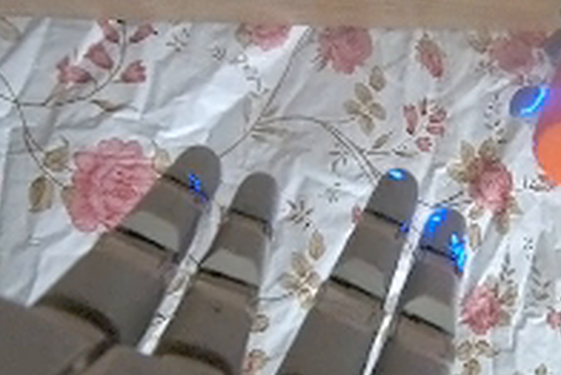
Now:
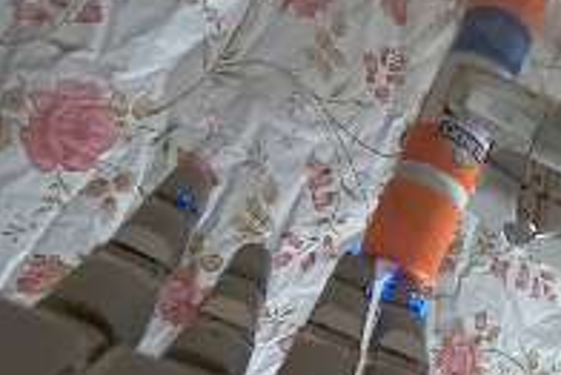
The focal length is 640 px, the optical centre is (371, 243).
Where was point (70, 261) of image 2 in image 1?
hidden
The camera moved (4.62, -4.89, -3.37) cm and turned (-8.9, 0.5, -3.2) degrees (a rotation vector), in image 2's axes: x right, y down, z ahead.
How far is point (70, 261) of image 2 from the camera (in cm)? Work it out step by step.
In image 1: hidden, so can't triangulate
Depth ~ 60.1 cm
